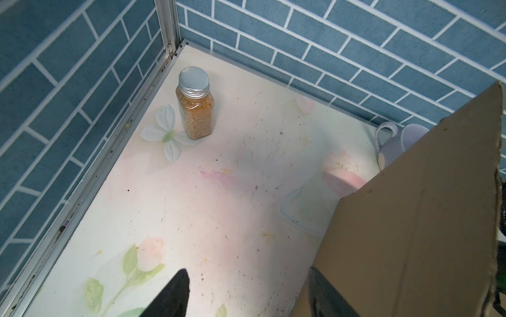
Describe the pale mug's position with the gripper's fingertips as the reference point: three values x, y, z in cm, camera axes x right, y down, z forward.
[31.4, -10.9, 26.7]

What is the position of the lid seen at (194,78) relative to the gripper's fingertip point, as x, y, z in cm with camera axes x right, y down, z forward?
[-7.4, -17.7, 16.0]

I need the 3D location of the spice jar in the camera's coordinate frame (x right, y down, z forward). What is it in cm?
[-7.5, -10.2, 26.4]

